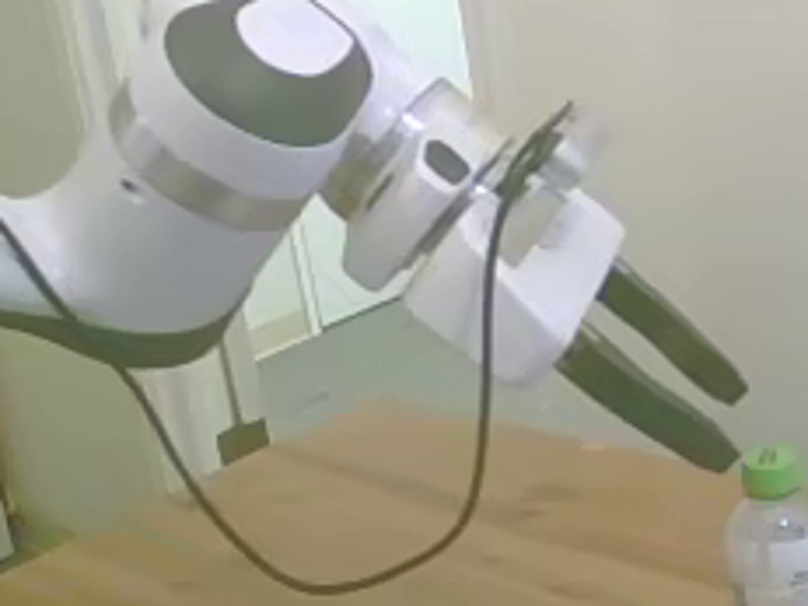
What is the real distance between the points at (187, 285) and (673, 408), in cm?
22.9
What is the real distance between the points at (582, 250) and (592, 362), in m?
0.08
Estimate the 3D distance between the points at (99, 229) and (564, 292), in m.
0.21
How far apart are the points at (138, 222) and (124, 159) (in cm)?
2.7
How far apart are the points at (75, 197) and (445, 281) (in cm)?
16.6
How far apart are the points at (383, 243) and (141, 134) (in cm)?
11.3
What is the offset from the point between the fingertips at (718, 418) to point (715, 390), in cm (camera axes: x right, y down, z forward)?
0.2, -1.0, 3.9
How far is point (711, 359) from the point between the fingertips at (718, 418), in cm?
4.4
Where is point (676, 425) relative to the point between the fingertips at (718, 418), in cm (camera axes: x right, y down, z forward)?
-2.5, -0.3, -5.0
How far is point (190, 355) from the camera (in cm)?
64.1
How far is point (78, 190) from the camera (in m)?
0.60
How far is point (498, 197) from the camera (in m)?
0.67
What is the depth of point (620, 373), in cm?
64.3
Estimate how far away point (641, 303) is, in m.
0.74
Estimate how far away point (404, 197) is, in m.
0.61
